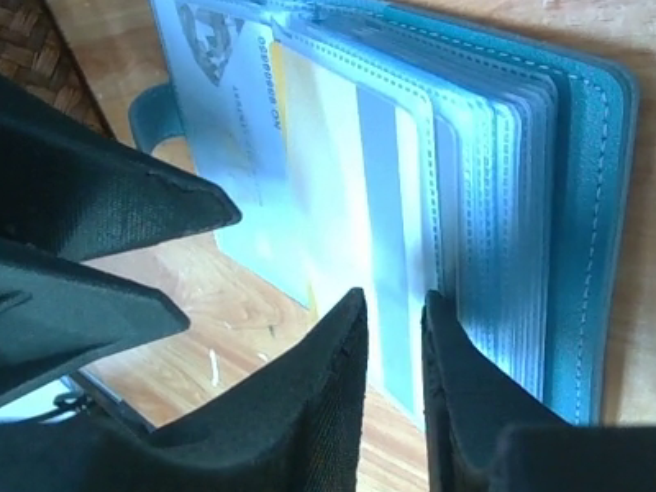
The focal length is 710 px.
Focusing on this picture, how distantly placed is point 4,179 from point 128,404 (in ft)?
1.406

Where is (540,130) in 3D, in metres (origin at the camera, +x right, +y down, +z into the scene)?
(0.035, -0.019, 0.112)

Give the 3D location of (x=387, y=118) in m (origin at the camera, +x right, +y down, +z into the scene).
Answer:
(0.012, -0.024, 0.134)

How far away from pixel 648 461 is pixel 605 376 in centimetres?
11.9

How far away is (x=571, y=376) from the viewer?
0.460 ft

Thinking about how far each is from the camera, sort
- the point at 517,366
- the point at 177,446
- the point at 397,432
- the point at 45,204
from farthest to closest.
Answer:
the point at 397,432
the point at 45,204
the point at 517,366
the point at 177,446

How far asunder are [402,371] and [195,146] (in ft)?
0.341

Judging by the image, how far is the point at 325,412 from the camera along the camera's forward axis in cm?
8.7

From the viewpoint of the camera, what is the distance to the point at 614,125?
10.7 cm

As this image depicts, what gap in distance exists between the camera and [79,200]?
204mm

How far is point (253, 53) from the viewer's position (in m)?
0.171

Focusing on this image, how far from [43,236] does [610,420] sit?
0.542ft

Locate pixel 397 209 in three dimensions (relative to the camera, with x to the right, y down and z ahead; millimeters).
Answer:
(15, -8, 146)

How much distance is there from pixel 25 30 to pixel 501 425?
0.286 meters

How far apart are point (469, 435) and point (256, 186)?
141 millimetres

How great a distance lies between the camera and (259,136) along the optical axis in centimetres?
18.8

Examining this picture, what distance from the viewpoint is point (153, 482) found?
4.2cm

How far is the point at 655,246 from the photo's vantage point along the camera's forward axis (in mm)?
116

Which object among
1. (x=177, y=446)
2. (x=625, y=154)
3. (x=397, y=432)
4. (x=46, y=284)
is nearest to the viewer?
(x=177, y=446)

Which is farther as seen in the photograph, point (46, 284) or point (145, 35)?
point (145, 35)

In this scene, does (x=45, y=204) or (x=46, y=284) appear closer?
(x=46, y=284)

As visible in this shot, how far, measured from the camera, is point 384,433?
0.238m

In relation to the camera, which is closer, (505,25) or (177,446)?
(177,446)
